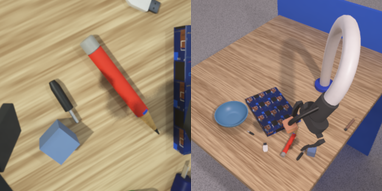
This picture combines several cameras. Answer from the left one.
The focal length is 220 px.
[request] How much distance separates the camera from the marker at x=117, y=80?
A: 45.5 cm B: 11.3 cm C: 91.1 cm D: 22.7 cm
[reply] D
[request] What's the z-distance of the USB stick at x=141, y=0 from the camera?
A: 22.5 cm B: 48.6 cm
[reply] A
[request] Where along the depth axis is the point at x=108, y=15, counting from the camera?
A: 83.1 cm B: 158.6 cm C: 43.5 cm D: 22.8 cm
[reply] D
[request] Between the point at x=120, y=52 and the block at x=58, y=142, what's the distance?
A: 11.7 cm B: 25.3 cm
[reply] A
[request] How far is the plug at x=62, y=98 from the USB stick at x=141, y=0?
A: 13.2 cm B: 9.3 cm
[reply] A
